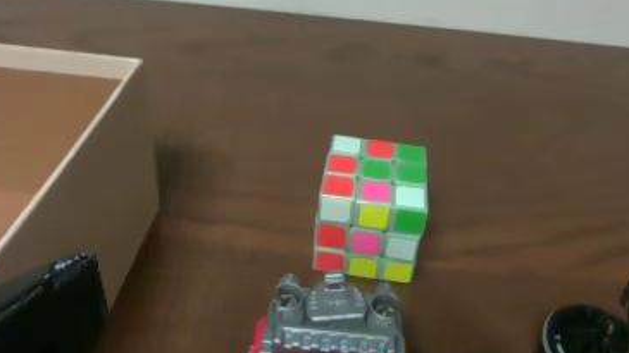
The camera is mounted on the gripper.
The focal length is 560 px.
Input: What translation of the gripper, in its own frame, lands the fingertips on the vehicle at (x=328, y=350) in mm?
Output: 11 millimeters to the left, 96 millimeters down, 73 millimeters forward
